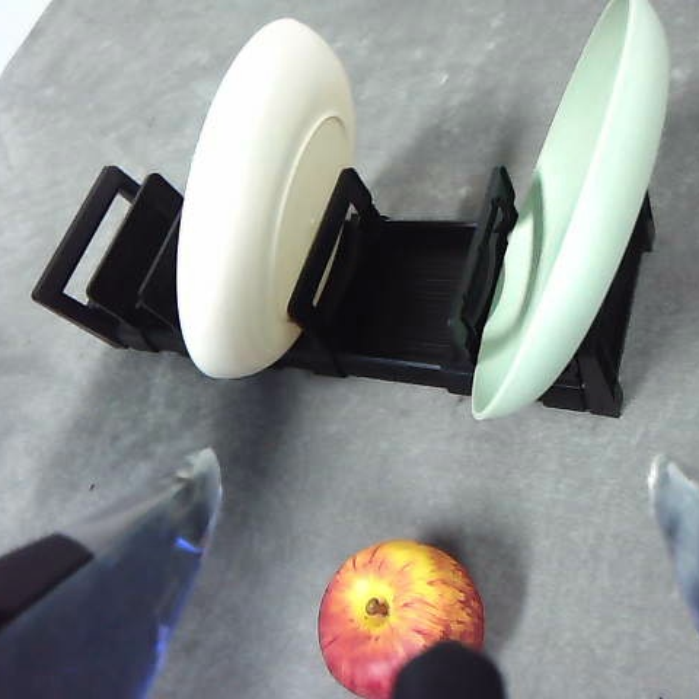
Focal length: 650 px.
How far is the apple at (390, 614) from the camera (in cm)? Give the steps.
Real size ~ 7.2 cm
Opposite edges: (321, 652), (468, 573)
Size in pixels = sqrt((468 - 321)**2 + (652 - 573)**2) = 167 px
Depth = focal length * real size / size in pixels = 650 * 7.2 / 167 = 28.0 cm
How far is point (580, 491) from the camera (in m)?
0.34
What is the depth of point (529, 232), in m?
0.39
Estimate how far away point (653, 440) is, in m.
0.34
